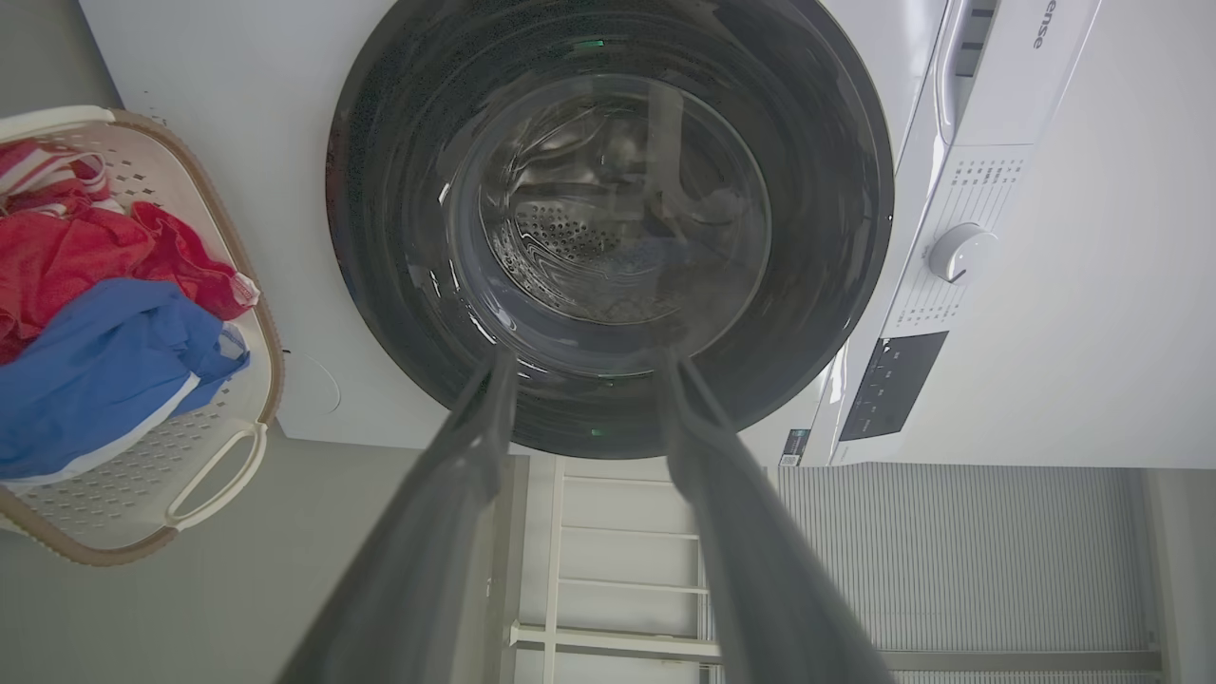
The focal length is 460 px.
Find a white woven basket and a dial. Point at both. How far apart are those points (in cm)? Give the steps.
White woven basket: pixel (103, 516), depth ≈ 34.1 cm
Dial: pixel (960, 255), depth ≈ 43.0 cm
Gap across the image ≈ 76.4 cm
Depth gap = 43.0 - 34.1 = 8.9 cm
Straight-line distance = √(gap across the image² + depth gap²) = √(76.4² + 8.9²) = 76.9 cm
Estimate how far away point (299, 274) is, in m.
0.496
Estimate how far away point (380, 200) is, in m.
0.406
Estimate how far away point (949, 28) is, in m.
0.348
